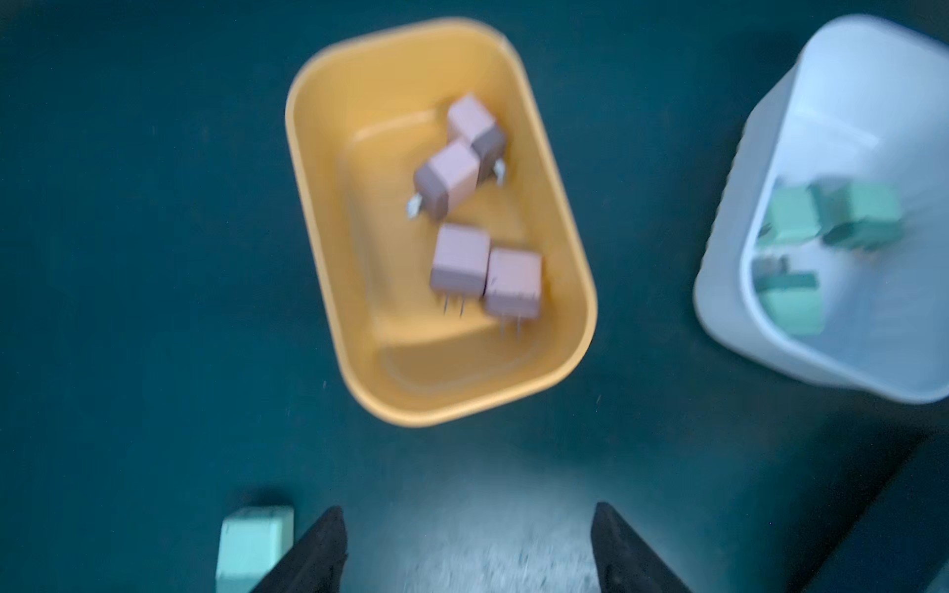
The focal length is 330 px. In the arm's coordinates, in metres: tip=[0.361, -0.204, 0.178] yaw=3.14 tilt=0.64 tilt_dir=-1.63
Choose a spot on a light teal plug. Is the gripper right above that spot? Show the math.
Light teal plug: pixel (792, 223)
Where the gripper would land: (460, 419)
Gap right in the picture ≈ 0.260 m
Gap up in the picture ≈ 0.140 m
Picture right, in the arm's axes = (cos(yaw), sin(yaw)) = (cos(3.14), sin(3.14)) = (-1.000, 0.002)
Picture up, in the arm's axes = (-sin(yaw), cos(yaw)) = (-0.002, -1.000)
Move = gap right × picture right + gap up × picture up = 0.260 × (-1.000, 0.002) + 0.140 × (-0.002, -1.000) = (-0.260, -0.139) m
Target = tip + move = (0.361, -0.204) + (-0.260, -0.139) = (0.101, -0.343) m
Distance to move = √((-0.260)² + (-0.139)²) = 0.295 m
Lined up (within 0.02 m)? 0.295 ≥ 0.02, so no
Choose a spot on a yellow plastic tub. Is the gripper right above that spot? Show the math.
Yellow plastic tub: pixel (430, 367)
Where the gripper would land: (460, 419)
Gap right in the picture ≈ -0.024 m
Gap up in the picture ≈ 0.038 m
Picture right, in the arm's axes = (cos(yaw), sin(yaw)) = (cos(3.14), sin(3.14)) = (-1.000, 0.002)
Picture up, in the arm's axes = (-sin(yaw), cos(yaw)) = (-0.002, -1.000)
Move = gap right × picture right + gap up × picture up = -0.024 × (-1.000, 0.002) + 0.038 × (-0.002, -1.000) = (0.024, -0.038) m
Target = tip + move = (0.361, -0.204) + (0.024, -0.038) = (0.385, -0.242) m
Distance to move = √(0.024² + (-0.038)²) = 0.045 m
Lined up (within 0.02 m)? 0.045 ≥ 0.02, so no
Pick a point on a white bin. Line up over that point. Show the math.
White bin: pixel (851, 116)
Where the gripper would land: (460, 419)
Gap right in the picture ≈ 0.337 m
Gap up in the picture ≈ 0.237 m
Picture right, in the arm's axes = (cos(yaw), sin(yaw)) = (cos(3.14), sin(3.14)) = (-1.000, 0.002)
Picture up, in the arm's axes = (-sin(yaw), cos(yaw)) = (-0.002, -1.000)
Move = gap right × picture right + gap up × picture up = 0.337 × (-1.000, 0.002) + 0.237 × (-0.002, -1.000) = (-0.337, -0.236) m
Target = tip + move = (0.361, -0.204) + (-0.337, -0.236) = (0.024, -0.440) m
Distance to move = √((-0.337)² + (-0.236)²) = 0.411 m
Lined up before the move (within 0.02 m)? 0.411 ≥ 0.02, so no
